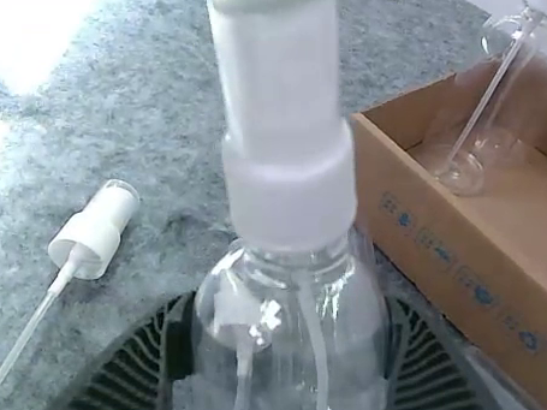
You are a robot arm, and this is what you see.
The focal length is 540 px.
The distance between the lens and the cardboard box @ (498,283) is 214 millimeters.
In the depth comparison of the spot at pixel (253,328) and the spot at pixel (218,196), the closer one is the spot at pixel (253,328).
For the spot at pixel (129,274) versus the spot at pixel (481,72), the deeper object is the spot at pixel (481,72).
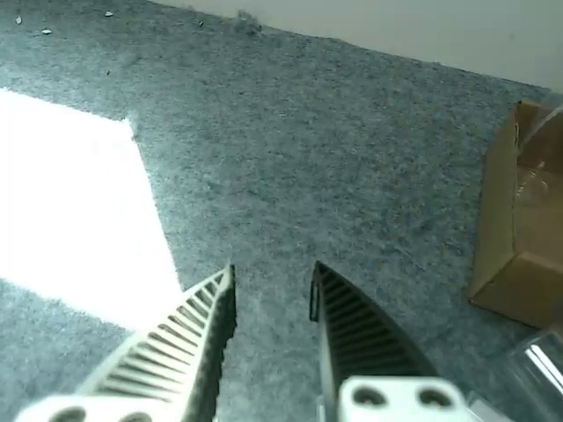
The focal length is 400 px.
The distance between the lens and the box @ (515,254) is 178 millimeters.
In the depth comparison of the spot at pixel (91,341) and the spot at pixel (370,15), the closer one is the spot at pixel (91,341).
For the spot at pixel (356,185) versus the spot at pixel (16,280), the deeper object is the spot at pixel (356,185).
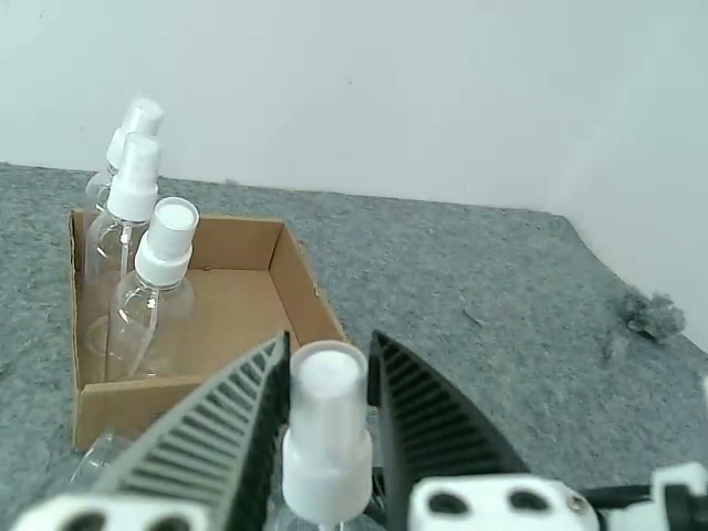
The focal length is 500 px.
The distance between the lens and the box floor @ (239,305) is 385 millimeters.
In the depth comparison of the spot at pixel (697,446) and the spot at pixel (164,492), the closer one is the spot at pixel (164,492).
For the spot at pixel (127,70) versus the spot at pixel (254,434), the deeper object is the spot at pixel (127,70).
